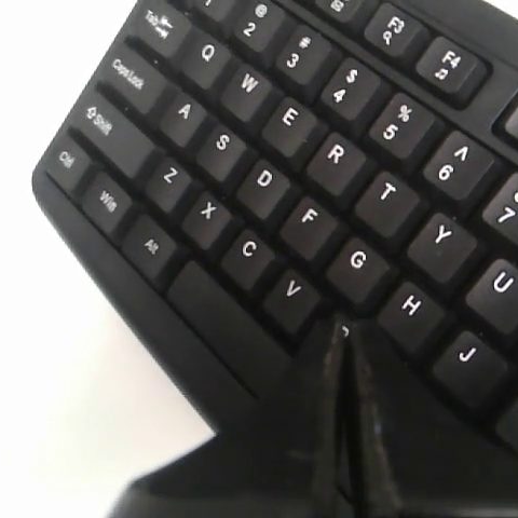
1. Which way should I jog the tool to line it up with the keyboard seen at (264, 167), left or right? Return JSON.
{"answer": "left"}
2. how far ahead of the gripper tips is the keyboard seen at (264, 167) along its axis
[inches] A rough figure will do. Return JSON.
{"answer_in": 2}
